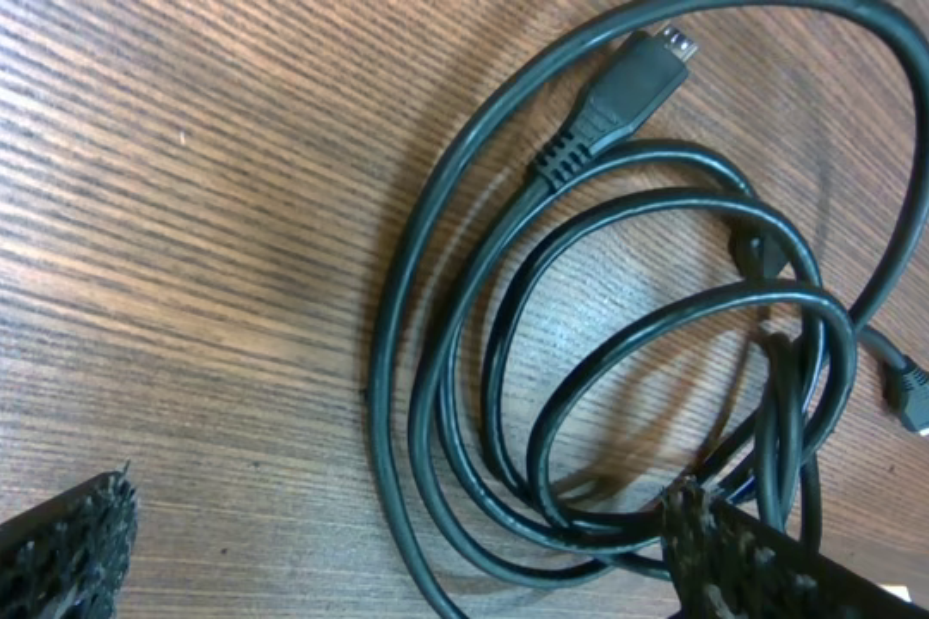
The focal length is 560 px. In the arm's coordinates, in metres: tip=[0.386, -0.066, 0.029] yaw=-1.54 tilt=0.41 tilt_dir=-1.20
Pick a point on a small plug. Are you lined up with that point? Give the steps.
Small plug: at (919, 396)
Spot straight below the gripper: (336, 400)
Error right in the image ≈ 0.243 m
Error up in the image ≈ -0.040 m
Image right, in the arm's axes = (cos(yaw), sin(yaw)) = (cos(-1.54), sin(-1.54)) = (0.031, -1.000)
Image up, in the arm's axes = (-sin(yaw), cos(yaw)) = (1.000, 0.031)
Move = error right × image right + error up × image up = 0.243 × (0.031, -1.000) + (-0.040) × (1.000, 0.031) = (-0.032, -0.244) m
Goal = tip + move = (0.386, -0.066) + (-0.032, -0.244) = (0.354, -0.310) m
Length of the move = √((-0.032)² + (-0.244)²) = 0.246 m
Lined up (within 0.02 m)? 0.246 ≥ 0.02, so no
